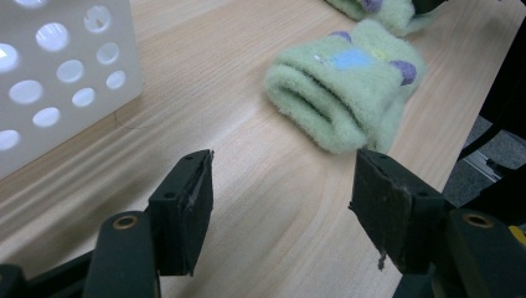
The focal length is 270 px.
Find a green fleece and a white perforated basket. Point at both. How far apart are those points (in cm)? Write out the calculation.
Green fleece: pixel (343, 80), depth ≈ 14.1 cm
White perforated basket: pixel (70, 71), depth ≈ 9.6 cm
Difference in the image plane ≈ 11.2 cm
Depth difference = 14.1 - 9.6 = 4.5 cm
Distance = sqrt(difference in the image plane^2 + depth difference^2) = sqrt(11.2^2 + 4.5^2) = 12.1 cm
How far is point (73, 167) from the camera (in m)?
0.117
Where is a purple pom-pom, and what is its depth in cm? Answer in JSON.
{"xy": [406, 67], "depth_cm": 16.1}
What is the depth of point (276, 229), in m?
0.125
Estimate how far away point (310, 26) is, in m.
0.207
